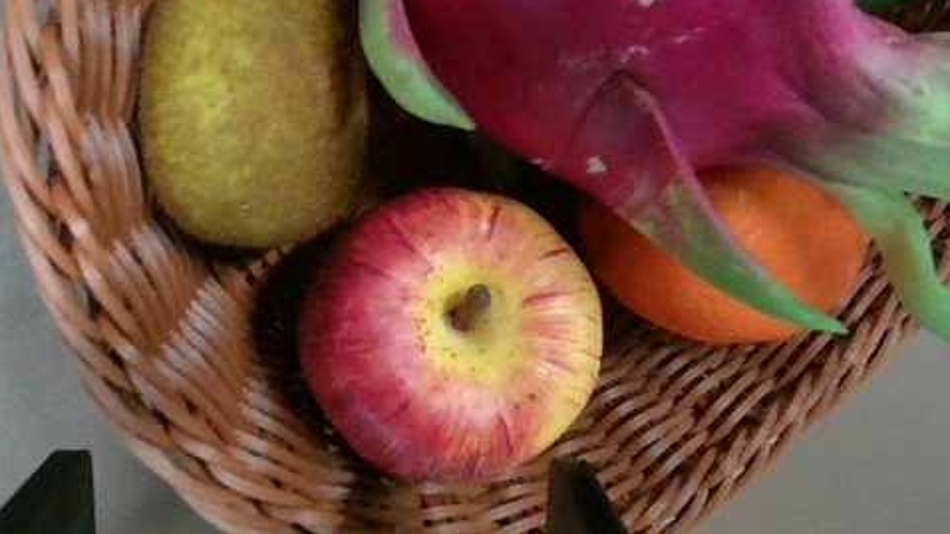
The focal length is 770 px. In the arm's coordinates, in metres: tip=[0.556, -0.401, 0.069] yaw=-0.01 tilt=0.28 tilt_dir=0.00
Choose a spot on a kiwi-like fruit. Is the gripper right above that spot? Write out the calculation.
Kiwi-like fruit: pixel (253, 96)
Spot straight below the gripper: (305, 469)
Gap right in the picture ≈ -0.012 m
Gap up in the picture ≈ 0.086 m
Picture right, in the arm's axes = (cos(yaw), sin(yaw)) = (cos(-0.01), sin(-0.01)) = (1.000, -0.010)
Picture up, in the arm's axes = (-sin(yaw), cos(yaw)) = (0.010, 1.000)
Move = gap right × picture right + gap up × picture up = -0.012 × (1.000, -0.010) + 0.086 × (0.010, 1.000) = (-0.011, 0.086) m
Goal = tip + move = (0.556, -0.401) + (-0.011, 0.086) = (0.545, -0.315) m
Length of the move = √((-0.011)² + 0.086²) = 0.087 m
Lined up (within 0.02 m)? 0.087 ≥ 0.02, so no
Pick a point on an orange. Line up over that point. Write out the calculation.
Orange: pixel (791, 239)
Spot straight below the gripper: (305, 469)
Gap right in the picture ≈ 0.118 m
Gap up in the picture ≈ 0.051 m
Picture right, in the arm's axes = (cos(yaw), sin(yaw)) = (cos(-0.01), sin(-0.01)) = (1.000, -0.010)
Picture up, in the arm's axes = (-sin(yaw), cos(yaw)) = (0.010, 1.000)
Move = gap right × picture right + gap up × picture up = 0.118 × (1.000, -0.010) + 0.051 × (0.010, 1.000) = (0.119, 0.050) m
Goal = tip + move = (0.556, -0.401) + (0.119, 0.050) = (0.675, -0.351) m
Length of the move = √(0.119² + 0.050²) = 0.129 m
Lined up before moving (within 0.02 m)? 0.129 ≥ 0.02, so no
